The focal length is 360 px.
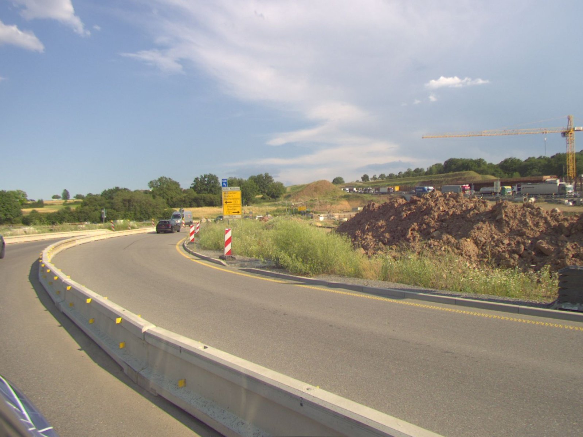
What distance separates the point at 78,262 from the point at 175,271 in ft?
17.0

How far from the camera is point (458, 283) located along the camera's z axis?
837cm

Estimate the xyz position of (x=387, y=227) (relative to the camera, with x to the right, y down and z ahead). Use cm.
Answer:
(522, 46, 1965)

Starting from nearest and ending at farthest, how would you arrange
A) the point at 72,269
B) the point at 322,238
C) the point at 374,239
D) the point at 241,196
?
the point at 322,238 < the point at 72,269 < the point at 374,239 < the point at 241,196

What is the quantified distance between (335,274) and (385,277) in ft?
4.89

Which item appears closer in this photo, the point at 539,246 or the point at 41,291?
the point at 41,291

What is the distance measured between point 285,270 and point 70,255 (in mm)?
12141

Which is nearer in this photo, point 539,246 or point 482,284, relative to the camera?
point 482,284

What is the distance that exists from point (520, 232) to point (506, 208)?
4.14 ft

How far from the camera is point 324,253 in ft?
33.3

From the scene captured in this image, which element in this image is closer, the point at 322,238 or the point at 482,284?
the point at 482,284

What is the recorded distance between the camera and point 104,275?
10745 mm

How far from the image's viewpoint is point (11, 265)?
535 inches

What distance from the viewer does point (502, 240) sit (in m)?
11.8

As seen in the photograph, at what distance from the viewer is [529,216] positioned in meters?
12.1

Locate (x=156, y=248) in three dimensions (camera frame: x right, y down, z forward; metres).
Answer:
(-8.08, 1.76, 22.17)

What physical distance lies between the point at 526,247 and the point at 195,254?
43.1ft

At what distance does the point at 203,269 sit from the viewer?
1242 centimetres

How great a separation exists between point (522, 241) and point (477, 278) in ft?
12.3

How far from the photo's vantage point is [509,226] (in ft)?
39.7

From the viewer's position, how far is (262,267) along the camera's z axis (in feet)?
40.4

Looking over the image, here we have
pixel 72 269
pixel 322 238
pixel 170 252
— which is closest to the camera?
pixel 322 238

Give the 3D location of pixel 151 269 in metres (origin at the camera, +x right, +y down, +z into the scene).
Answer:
(-4.55, 1.62, 12.04)
